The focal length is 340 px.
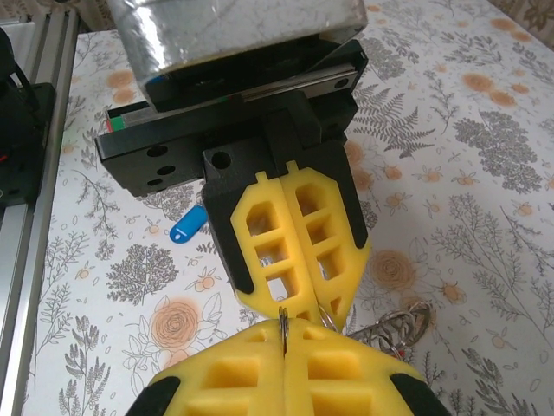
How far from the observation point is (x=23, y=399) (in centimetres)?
24.8

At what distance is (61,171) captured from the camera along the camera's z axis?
37.4 cm

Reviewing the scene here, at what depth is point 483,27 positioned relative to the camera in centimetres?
54.8

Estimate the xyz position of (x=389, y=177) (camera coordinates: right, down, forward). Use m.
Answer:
(0.121, -0.033, 0.369)

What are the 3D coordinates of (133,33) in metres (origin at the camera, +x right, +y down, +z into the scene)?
(-0.029, -0.035, 0.067)

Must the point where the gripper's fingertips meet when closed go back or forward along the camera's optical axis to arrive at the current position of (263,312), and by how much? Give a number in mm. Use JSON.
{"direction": "forward", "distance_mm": 18}

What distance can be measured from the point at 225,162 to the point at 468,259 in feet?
0.936

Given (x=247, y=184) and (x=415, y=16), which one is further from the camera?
(x=415, y=16)

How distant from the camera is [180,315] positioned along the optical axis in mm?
284

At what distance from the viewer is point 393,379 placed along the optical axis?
0.199 feet

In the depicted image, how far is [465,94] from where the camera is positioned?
17.68 inches

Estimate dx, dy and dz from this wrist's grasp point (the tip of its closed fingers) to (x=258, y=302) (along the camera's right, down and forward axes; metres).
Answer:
(-0.008, -0.004, 0.017)

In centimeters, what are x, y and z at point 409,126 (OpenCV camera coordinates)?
(16.1, -10.0, 41.5)

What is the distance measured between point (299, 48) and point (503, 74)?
517 mm

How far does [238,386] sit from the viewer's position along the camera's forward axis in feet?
0.240

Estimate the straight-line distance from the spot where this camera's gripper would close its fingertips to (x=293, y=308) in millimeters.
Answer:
21

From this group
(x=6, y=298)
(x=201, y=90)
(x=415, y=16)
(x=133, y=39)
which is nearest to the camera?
(x=133, y=39)

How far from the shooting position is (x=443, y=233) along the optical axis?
1.077 feet

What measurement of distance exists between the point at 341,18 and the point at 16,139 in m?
0.427

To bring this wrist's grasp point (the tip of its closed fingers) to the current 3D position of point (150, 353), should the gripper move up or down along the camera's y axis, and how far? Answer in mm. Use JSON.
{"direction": "down", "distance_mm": 80}

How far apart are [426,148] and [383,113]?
73mm

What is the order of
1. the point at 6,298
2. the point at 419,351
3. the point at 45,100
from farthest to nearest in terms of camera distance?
1. the point at 45,100
2. the point at 6,298
3. the point at 419,351

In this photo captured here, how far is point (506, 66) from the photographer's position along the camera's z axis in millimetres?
486

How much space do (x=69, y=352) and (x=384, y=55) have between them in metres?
0.529

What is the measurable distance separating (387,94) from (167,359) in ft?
1.318

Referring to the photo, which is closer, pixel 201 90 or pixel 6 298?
pixel 201 90

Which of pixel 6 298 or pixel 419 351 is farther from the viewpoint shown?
pixel 6 298
